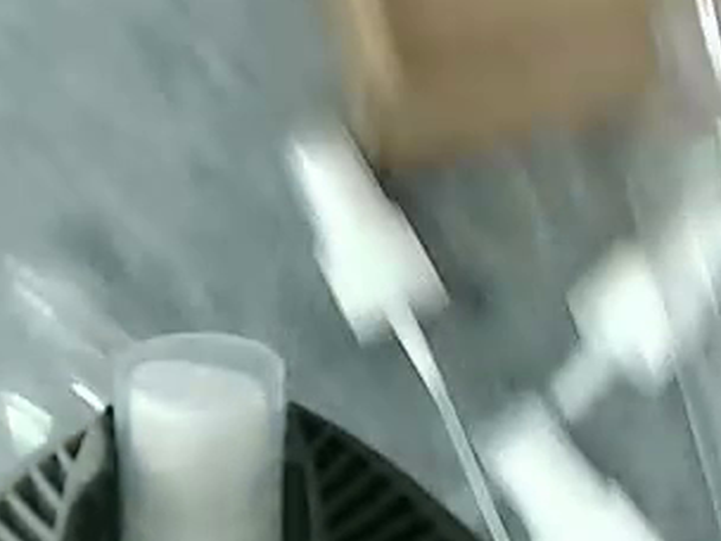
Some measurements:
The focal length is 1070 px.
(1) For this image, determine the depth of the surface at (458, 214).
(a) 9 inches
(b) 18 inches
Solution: a
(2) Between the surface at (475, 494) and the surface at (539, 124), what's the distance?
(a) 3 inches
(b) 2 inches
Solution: a
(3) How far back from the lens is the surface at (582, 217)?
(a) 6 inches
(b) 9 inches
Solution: b
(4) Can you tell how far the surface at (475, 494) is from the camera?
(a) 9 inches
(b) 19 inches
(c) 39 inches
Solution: a
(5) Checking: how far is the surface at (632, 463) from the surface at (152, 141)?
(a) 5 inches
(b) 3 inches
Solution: a
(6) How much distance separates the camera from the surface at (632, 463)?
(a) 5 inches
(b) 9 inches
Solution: b
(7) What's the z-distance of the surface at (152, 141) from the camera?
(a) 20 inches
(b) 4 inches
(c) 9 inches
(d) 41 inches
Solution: c
